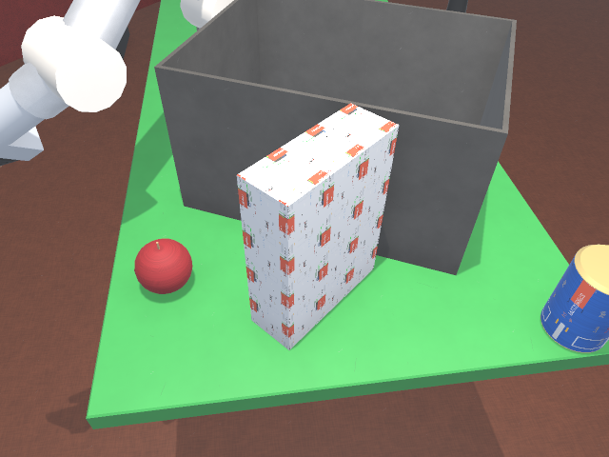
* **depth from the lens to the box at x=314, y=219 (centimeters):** 44.9
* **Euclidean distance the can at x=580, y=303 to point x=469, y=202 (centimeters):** 15.6
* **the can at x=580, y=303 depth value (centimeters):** 51.7
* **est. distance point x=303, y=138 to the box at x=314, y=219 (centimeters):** 8.1
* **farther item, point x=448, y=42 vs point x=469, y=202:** point x=448, y=42
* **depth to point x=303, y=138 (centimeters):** 47.0
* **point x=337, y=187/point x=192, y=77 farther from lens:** point x=192, y=77
